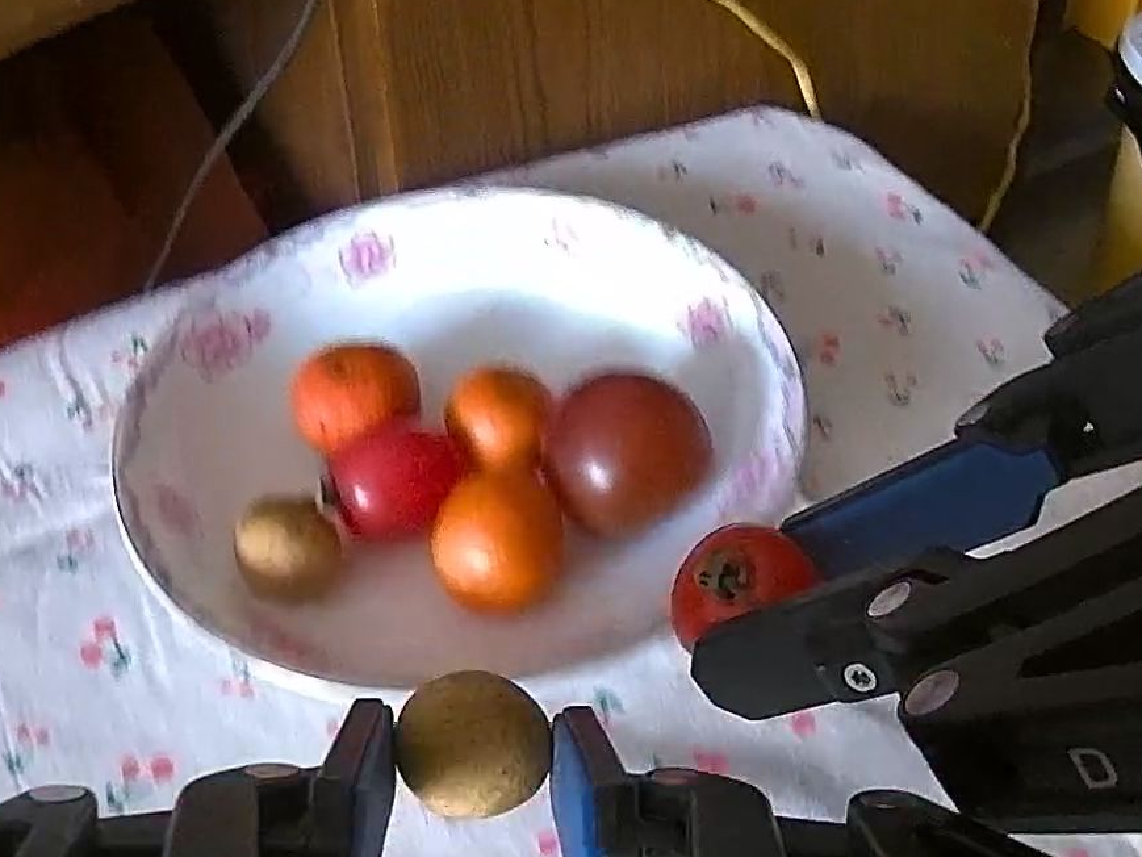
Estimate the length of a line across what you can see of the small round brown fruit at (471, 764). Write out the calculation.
Physical size ≈ 2.4 cm
Opposite edges: (471, 672), (471, 819)
Size in pixels = 819 - 672 = 147 px
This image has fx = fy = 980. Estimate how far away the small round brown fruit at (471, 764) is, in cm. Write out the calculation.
Depth = focal length × physical size / size in pixels = 980 × 2.4 / 147 = 16.0 cm
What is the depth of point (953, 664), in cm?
9.5
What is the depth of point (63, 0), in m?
0.226
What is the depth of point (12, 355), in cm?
30.4
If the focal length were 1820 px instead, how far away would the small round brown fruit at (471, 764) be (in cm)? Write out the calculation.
Depth = focal length × physical size / size in pixels = 1820 × 2.4 / 147 = 29.7 cm
